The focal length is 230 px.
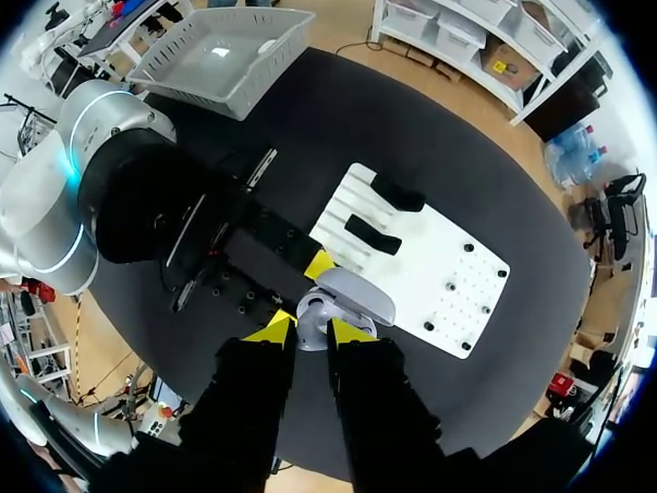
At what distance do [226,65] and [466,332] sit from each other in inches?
24.51

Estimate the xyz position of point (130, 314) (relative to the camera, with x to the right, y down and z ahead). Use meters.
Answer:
(-0.359, 0.131, 0.291)

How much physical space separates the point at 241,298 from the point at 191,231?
51 mm

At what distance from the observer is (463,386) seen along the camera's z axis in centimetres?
27.5

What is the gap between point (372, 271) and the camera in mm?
284

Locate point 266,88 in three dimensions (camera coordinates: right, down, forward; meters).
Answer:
(-0.098, -0.254, 0.299)

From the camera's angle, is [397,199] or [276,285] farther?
[276,285]

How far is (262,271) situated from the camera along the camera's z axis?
291 mm

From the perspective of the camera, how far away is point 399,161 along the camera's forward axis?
29.7 cm

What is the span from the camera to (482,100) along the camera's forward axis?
1073mm

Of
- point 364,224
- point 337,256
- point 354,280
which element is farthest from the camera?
point 337,256

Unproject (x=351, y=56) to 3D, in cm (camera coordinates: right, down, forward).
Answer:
(16.3, -121.7, 110.3)

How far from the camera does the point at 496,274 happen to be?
0.916 ft

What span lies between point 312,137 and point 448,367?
1.288 feet

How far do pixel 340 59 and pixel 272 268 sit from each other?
0.374 m

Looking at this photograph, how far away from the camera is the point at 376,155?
29.8cm

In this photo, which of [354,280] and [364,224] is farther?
[364,224]

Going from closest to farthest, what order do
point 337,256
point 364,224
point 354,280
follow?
point 354,280
point 364,224
point 337,256

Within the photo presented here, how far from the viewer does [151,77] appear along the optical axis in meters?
0.284

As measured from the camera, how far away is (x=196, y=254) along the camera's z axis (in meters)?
0.124

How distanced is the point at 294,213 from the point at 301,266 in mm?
175

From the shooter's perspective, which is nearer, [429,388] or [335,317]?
[335,317]

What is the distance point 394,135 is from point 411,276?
7.86 inches
